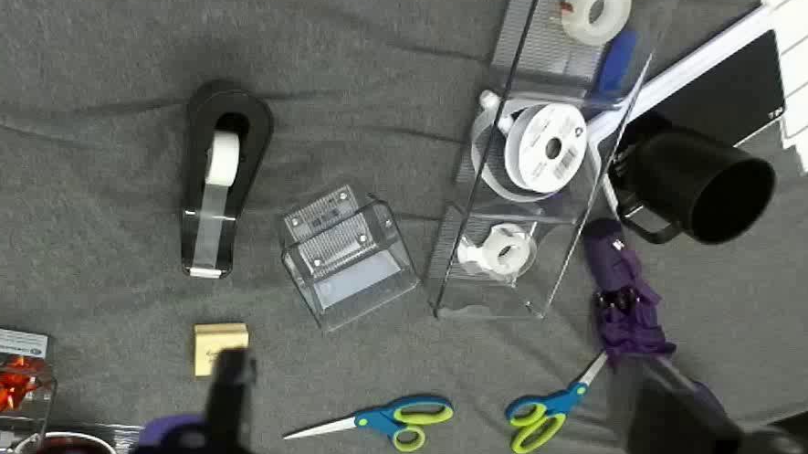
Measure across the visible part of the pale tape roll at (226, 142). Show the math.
Actual size ≈ 4.3 cm
Edges: (219, 186), (227, 132)
Size in the image = √((227 - 219)² + (186 - 132)²) = 55 px
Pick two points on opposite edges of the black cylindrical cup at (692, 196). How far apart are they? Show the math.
Actual size ≈ 8.9 cm
Edges: (681, 231), (712, 138)
Size in the image = √((712 - 681)² + (231 - 138)²) = 98 px
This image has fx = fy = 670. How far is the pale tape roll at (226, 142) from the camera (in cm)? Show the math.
Depth = focal length · actual size / size in the image = 670 · 4.3 / 55 = 52.4 cm
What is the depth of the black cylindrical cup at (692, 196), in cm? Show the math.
Depth = focal length · actual size / size in the image = 670 · 8.9 / 98 = 60.8 cm
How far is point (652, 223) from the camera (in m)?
0.67
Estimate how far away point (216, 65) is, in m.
0.55
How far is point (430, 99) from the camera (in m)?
0.61
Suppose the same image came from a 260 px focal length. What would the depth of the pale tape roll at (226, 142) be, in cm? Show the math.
Depth = focal length · actual size / size in the image = 260 · 4.3 / 55 = 20.3 cm
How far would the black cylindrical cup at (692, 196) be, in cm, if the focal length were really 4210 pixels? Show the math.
Depth = focal length · actual size / size in the image = 4210 · 8.9 / 98 = 382.3 cm
